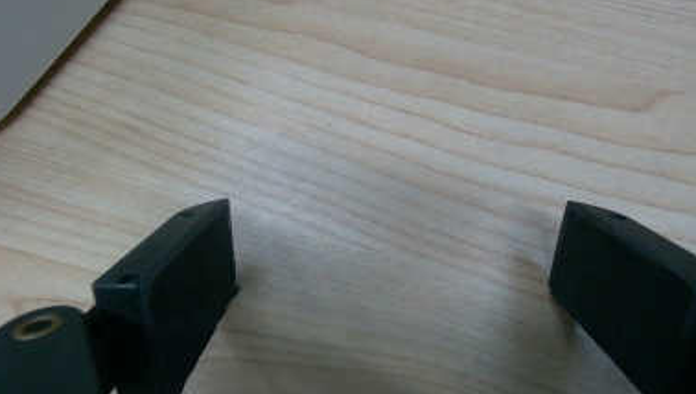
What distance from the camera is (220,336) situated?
0.313 ft

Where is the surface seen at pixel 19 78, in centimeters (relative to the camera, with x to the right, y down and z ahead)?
(-10.6, -3.8, 13.0)

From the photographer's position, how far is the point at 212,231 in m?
0.081

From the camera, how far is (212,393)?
0.292ft

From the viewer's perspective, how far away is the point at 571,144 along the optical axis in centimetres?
12.0

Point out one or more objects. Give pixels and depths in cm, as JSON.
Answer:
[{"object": "white box", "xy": [8, 61], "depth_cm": 13.1}]

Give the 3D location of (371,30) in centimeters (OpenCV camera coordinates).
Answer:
(0.8, -6.0, 14.5)

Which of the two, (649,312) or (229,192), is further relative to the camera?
(229,192)

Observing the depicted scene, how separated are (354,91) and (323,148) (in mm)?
24

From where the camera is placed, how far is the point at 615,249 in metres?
0.071

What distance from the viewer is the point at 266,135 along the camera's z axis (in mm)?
124

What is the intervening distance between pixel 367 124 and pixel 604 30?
0.096 m

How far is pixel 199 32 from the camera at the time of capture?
14.6cm

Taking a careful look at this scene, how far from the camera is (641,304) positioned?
0.065 meters

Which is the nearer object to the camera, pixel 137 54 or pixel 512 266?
pixel 512 266

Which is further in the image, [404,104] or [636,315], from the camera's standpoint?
[404,104]

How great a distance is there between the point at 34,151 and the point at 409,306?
0.121 metres

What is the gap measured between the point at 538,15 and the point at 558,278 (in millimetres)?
105
